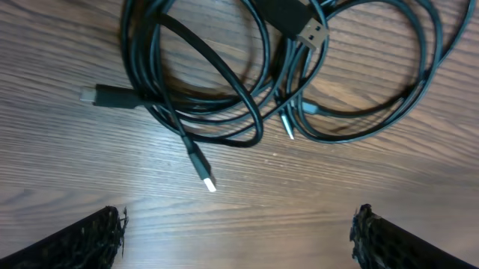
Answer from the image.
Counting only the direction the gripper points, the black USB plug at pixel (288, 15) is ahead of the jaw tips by 7 centimetres.
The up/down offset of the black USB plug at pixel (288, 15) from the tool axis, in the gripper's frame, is 7 centimetres up.
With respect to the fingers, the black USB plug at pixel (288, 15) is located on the right.
